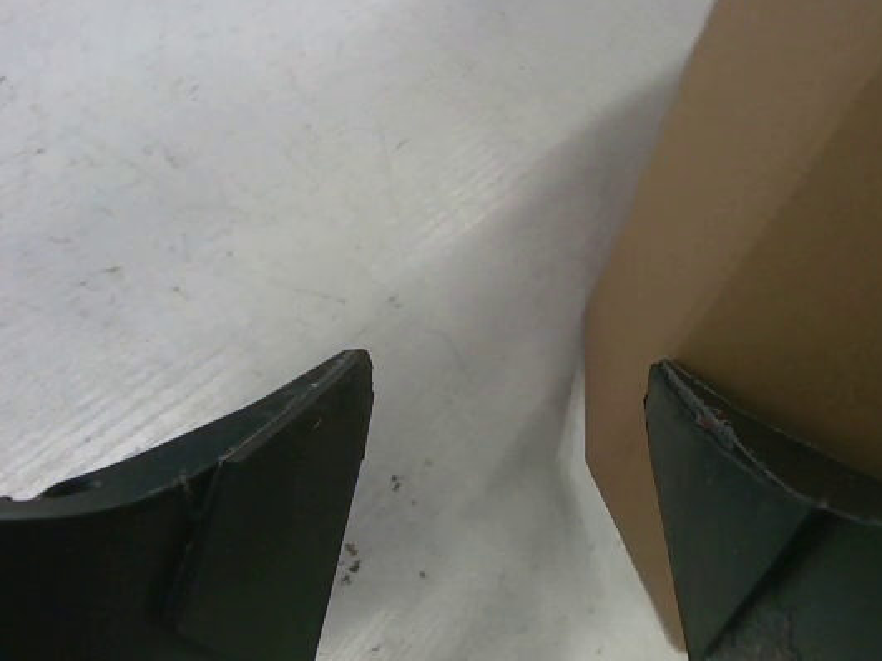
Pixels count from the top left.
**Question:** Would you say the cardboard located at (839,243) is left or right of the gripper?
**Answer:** right

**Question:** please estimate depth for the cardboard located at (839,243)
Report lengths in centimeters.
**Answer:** 9.8 cm

